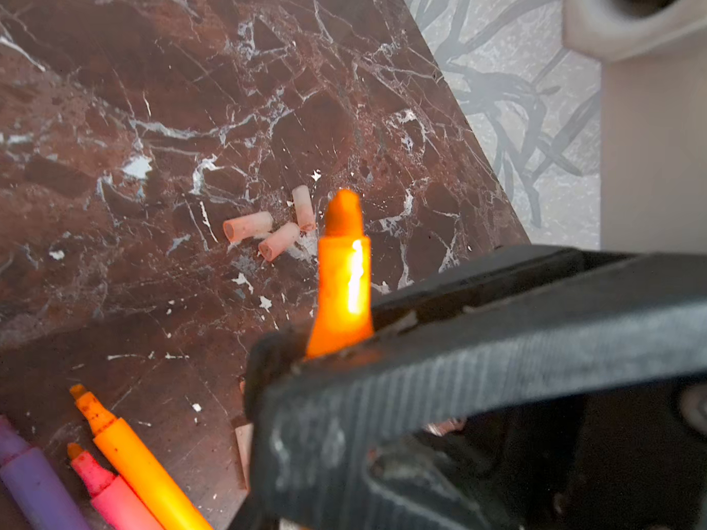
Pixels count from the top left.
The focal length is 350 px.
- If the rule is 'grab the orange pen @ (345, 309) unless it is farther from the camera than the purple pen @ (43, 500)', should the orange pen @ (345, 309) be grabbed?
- Yes
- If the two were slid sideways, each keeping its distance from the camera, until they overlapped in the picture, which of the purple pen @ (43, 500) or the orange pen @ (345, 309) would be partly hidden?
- The purple pen
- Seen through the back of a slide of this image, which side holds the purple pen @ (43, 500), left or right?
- Right
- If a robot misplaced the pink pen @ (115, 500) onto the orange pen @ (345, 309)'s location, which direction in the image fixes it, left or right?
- Left
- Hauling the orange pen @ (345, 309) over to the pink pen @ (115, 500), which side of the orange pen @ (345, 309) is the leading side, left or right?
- Left
